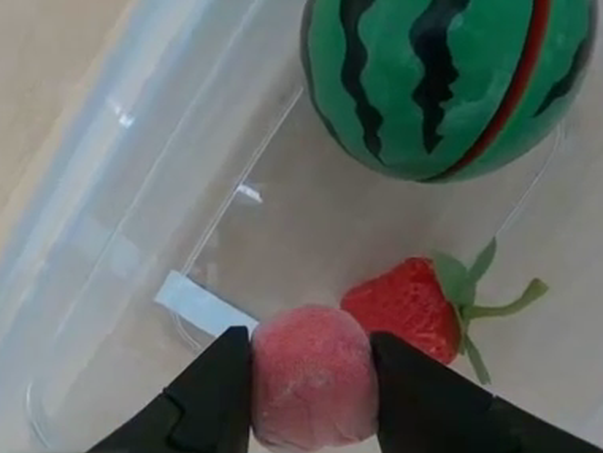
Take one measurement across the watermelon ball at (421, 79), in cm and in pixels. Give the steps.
True size ≈ 5.4 cm
Endpoints: (308, 79), (581, 79)
Apparent size = 581 - 308 = 273 px
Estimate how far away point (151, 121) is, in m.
0.153
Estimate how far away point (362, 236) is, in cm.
16.1
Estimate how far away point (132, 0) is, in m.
0.145
